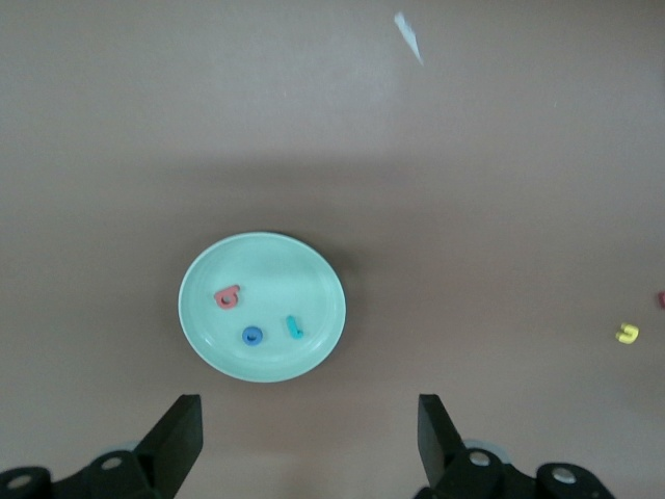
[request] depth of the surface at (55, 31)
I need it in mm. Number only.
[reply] 397
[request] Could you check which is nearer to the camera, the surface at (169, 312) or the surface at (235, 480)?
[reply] surface at (169, 312)
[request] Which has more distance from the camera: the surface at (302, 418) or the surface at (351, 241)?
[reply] surface at (302, 418)
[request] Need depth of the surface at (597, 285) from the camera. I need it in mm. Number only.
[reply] 530
